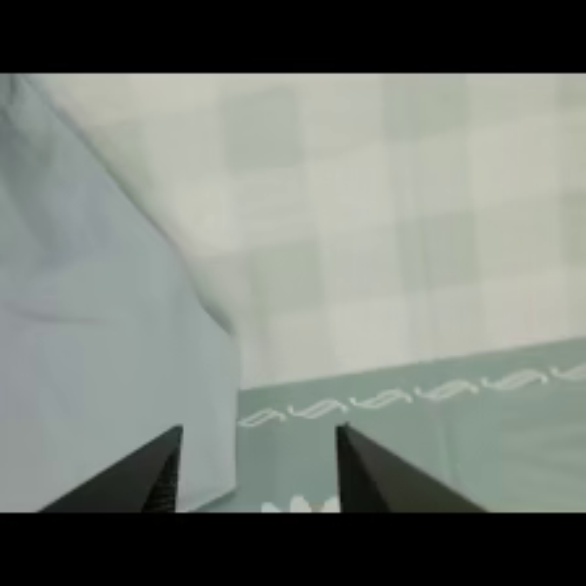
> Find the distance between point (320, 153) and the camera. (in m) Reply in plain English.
Maybe 0.322 m.
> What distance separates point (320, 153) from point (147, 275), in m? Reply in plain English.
Somewhere around 0.118 m.
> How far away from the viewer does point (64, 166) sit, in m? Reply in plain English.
Roughly 0.333 m from the viewpoint.
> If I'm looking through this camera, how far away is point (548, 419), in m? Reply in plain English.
The depth is 0.347 m.
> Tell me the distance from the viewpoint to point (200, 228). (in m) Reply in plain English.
Roughly 0.336 m from the viewpoint.
